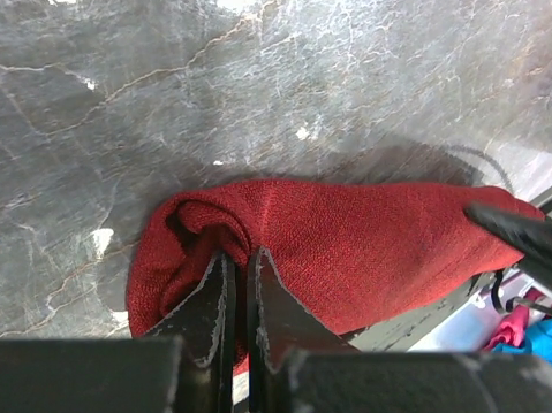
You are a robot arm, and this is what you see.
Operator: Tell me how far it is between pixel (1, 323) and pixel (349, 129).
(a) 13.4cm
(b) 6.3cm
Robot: (a) 13.4cm
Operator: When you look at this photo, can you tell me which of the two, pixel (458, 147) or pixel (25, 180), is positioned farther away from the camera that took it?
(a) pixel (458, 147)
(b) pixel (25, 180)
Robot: (a) pixel (458, 147)
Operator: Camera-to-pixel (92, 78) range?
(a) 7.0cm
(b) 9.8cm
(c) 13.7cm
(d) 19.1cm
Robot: (b) 9.8cm
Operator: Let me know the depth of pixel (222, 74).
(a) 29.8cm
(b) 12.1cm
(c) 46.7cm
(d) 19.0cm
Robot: (b) 12.1cm
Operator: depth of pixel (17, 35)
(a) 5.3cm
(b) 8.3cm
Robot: (b) 8.3cm
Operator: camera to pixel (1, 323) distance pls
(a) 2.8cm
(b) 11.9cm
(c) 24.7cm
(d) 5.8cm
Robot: (b) 11.9cm
